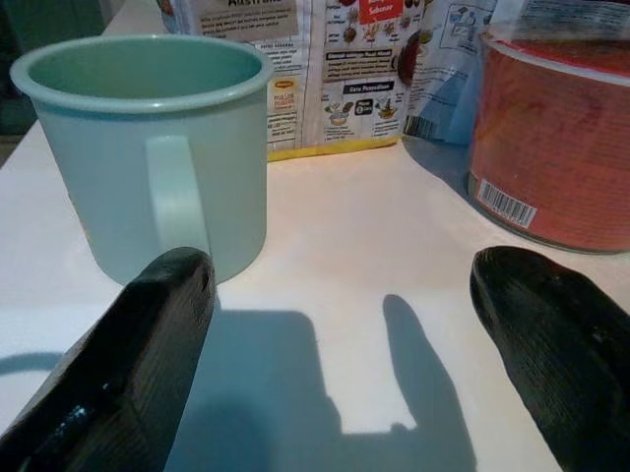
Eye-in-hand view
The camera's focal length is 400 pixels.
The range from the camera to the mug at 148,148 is 11.2 cm.
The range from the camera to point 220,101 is 11.6 cm.
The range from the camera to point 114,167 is 11.7 cm.
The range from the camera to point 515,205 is 19.4 cm.
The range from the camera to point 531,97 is 16.9 cm.
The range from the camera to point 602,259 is 18.7 cm.
